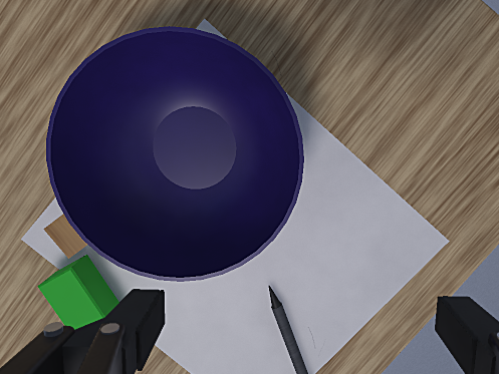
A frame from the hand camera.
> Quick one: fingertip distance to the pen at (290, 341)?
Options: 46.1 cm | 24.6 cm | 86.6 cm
24.6 cm
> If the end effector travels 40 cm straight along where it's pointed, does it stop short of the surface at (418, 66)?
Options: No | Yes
No
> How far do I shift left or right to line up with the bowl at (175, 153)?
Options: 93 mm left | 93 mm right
93 mm left
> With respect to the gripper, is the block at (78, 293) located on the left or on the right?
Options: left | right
left
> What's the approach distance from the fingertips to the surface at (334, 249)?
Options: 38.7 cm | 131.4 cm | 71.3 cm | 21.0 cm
21.0 cm
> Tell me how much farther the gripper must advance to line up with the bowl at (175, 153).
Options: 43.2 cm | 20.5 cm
20.5 cm
